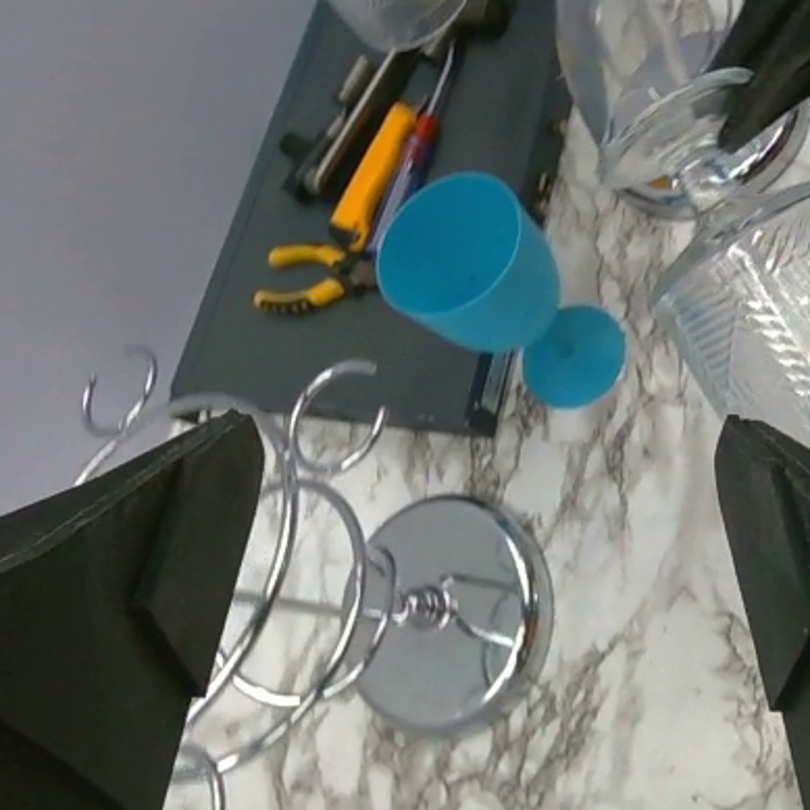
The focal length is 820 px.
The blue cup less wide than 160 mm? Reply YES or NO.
YES.

